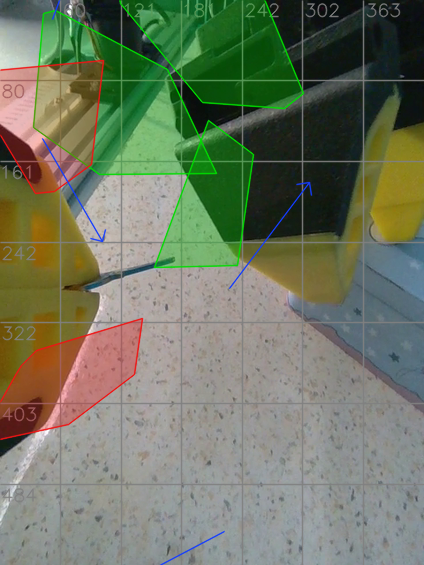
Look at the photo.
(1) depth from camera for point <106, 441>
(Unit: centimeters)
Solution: about 18.5 cm
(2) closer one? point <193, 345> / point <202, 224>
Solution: point <193, 345>
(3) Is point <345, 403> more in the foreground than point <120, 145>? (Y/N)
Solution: Y
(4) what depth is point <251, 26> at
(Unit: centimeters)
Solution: about 10.2 cm
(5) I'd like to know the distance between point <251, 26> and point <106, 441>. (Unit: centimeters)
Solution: about 19.5 cm
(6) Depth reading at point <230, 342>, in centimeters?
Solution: about 22.9 cm
